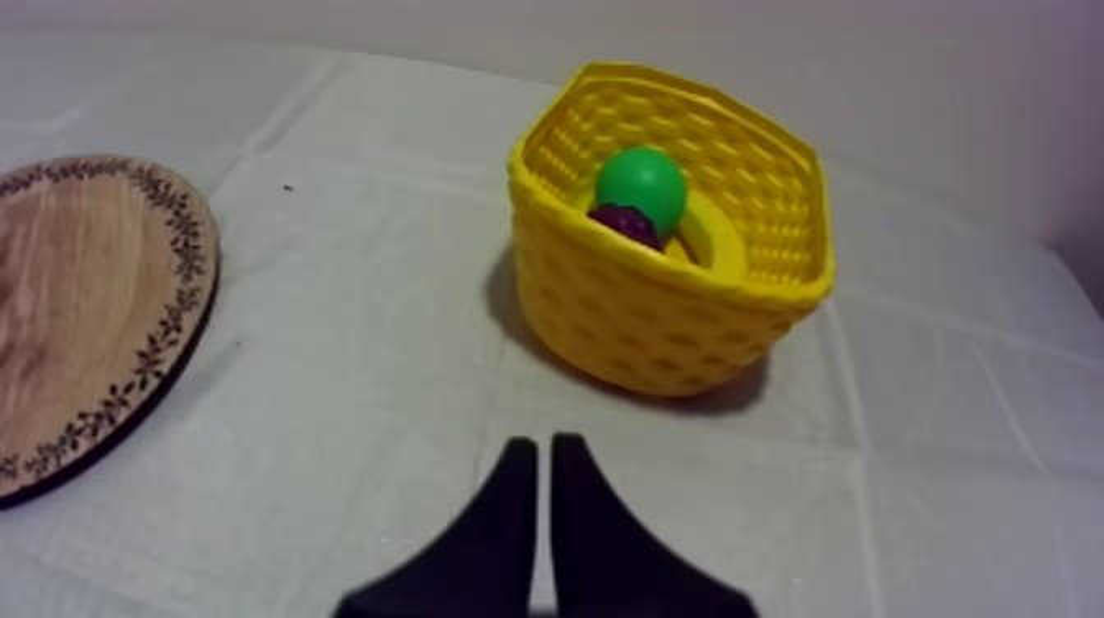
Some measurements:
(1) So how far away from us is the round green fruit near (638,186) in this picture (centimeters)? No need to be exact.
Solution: 41 cm
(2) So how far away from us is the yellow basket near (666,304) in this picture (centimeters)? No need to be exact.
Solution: 29 cm
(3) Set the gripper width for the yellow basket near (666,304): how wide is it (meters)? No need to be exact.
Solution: 0.16 m
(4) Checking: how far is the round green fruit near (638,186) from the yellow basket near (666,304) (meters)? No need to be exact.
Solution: 0.14 m
